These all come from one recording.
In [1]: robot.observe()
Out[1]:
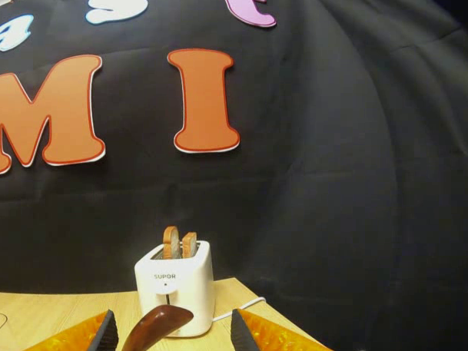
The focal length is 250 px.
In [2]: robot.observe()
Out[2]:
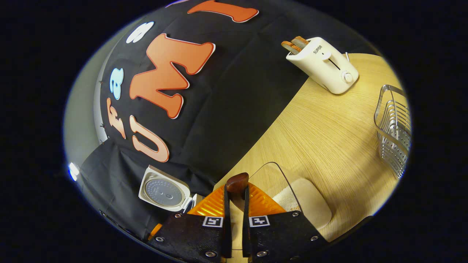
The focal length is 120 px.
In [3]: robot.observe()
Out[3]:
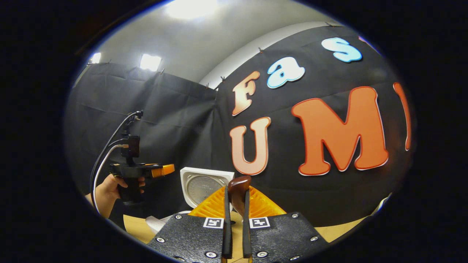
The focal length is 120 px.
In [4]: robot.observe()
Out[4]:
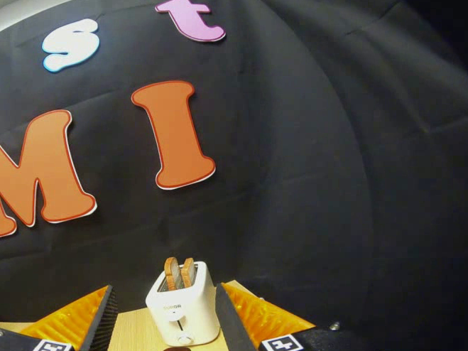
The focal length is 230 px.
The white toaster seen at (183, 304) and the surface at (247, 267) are 384mm apart.
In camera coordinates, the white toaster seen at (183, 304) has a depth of 363mm.
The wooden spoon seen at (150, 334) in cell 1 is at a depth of 134mm.
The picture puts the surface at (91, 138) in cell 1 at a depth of 490mm.
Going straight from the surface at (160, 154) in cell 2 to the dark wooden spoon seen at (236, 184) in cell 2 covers 674mm.
